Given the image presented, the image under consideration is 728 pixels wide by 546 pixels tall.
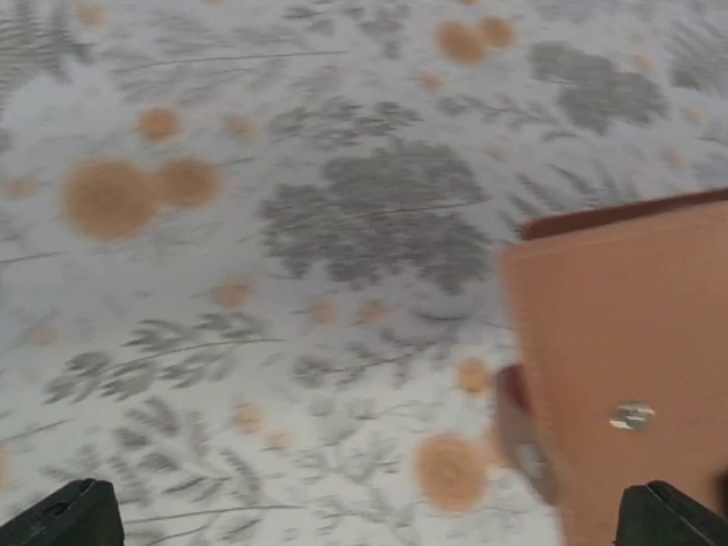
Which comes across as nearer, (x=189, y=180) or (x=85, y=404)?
(x=85, y=404)

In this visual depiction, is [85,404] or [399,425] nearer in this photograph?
[85,404]

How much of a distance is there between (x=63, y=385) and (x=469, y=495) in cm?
20.1

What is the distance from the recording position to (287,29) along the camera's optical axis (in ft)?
1.46

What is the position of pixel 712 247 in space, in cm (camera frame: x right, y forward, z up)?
(8.6, 17.1, 0.6)

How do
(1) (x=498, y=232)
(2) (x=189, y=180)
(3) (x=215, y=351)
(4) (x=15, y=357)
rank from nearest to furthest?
(4) (x=15, y=357) < (3) (x=215, y=351) < (2) (x=189, y=180) < (1) (x=498, y=232)

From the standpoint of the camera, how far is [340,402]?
345 mm

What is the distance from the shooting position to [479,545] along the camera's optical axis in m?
0.34

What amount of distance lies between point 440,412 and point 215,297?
0.429 ft

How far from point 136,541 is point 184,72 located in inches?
9.99

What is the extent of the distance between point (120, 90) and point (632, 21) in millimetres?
442

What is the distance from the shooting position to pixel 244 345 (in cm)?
34.0

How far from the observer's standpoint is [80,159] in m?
0.35

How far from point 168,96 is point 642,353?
301 millimetres

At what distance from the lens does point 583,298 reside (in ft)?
0.59

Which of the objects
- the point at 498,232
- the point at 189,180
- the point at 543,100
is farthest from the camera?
the point at 543,100

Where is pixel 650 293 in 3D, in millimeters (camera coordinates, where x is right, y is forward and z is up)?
(73, 176, -5)

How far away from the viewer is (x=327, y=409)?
0.34m

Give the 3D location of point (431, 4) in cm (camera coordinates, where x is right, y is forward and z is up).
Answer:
(4.9, 50.7, 19.8)

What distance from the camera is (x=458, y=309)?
0.40m

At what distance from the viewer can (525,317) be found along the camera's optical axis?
0.605 feet

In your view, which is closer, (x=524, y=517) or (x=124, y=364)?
(x=124, y=364)

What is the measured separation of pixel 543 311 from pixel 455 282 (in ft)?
0.72
